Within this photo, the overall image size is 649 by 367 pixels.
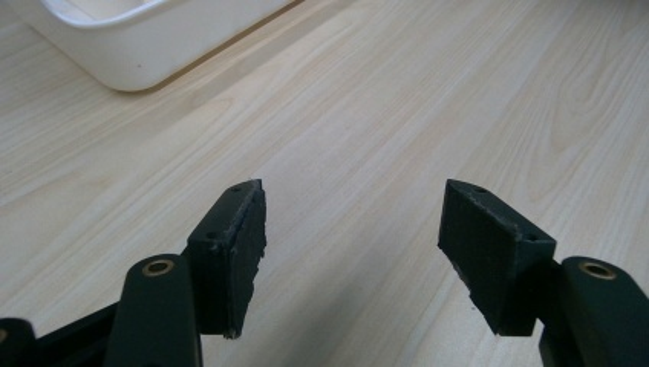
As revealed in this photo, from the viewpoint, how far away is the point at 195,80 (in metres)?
0.206

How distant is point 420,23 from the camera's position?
250 mm

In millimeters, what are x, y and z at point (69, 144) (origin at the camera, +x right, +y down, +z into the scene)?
(-137, -21, 176)

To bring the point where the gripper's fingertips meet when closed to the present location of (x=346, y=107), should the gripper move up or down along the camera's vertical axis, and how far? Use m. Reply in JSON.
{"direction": "up", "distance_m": 0.053}

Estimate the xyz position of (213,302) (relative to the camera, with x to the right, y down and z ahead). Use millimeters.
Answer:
(-23, 25, 70)

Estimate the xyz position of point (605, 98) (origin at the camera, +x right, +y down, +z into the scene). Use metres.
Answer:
(0.185, -0.056, 0.217)

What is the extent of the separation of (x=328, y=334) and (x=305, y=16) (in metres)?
0.219

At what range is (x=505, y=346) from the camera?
0.136 meters

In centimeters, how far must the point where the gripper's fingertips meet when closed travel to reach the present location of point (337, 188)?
5.8

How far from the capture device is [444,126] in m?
0.197

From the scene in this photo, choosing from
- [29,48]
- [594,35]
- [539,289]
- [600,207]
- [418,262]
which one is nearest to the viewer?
[539,289]

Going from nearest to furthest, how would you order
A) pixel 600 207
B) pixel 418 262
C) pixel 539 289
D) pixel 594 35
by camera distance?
pixel 539 289
pixel 418 262
pixel 600 207
pixel 594 35

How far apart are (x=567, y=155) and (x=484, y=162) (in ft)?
0.169

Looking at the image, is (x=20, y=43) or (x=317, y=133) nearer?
(x=317, y=133)

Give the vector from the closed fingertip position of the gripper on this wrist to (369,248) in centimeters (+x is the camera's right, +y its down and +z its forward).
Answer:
(1.1, 2.3, 4.2)

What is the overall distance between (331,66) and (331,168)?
0.267 ft

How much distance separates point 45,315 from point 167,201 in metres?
0.064

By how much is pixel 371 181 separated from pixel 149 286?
0.421ft

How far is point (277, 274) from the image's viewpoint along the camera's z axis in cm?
14.7

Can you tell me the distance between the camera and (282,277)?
146 mm

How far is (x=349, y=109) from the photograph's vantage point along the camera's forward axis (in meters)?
0.200

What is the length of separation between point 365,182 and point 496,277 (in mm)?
104

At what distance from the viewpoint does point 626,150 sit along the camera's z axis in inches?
7.66

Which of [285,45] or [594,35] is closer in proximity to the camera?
[285,45]

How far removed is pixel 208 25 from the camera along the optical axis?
0.196m

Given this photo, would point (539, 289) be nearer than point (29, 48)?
Yes

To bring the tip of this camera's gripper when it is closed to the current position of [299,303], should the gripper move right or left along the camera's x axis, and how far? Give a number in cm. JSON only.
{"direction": "left", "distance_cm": 2.0}
